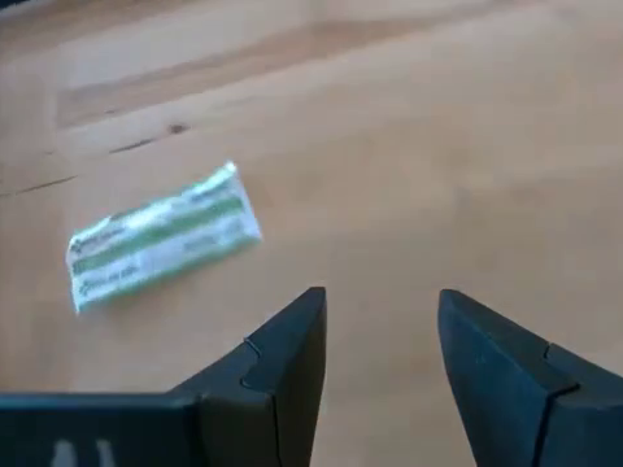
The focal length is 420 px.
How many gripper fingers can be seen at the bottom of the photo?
There are two gripper fingers at the bottom of the photo.

Estimate depth: the pale green-and-white strip packet at (161, 236).
Roughly 19.9 centimetres.

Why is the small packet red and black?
The small packet is actually green and white, not red and black.

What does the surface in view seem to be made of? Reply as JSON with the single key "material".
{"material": "wood"}

What's your best estimate of how long the pale green-and-white strip packet at (161, 236) is?
Roughly 9.4 centimetres.

